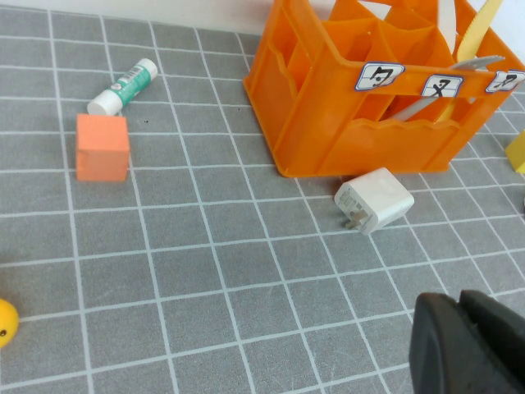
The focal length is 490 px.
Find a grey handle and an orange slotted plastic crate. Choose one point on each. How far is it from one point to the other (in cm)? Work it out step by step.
Grey handle: at (418, 107), depth ≈ 41.6 cm
Orange slotted plastic crate: at (344, 123), depth ≈ 38.5 cm
Difference across the image ≈ 6.9 cm
Depth difference = 41.6 - 38.5 = 3.1 cm
Straight-line distance = sqrt(difference across the image^2 + depth difference^2) = sqrt(6.9^2 + 3.1^2) = 7.6 cm
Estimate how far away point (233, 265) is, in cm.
36.0
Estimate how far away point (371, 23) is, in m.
0.40
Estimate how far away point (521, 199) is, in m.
0.52
